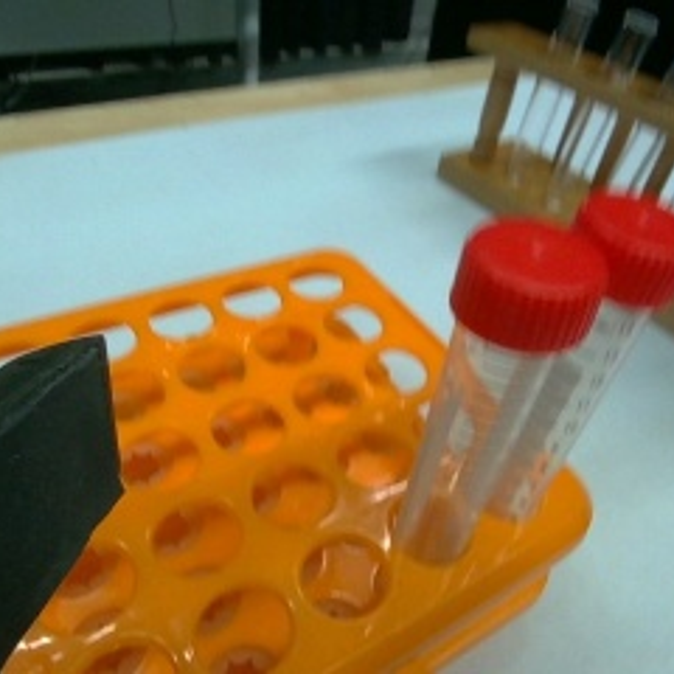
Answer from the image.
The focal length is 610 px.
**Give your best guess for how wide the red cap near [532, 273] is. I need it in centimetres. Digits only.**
2.0

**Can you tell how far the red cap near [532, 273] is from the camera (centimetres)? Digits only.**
8.3

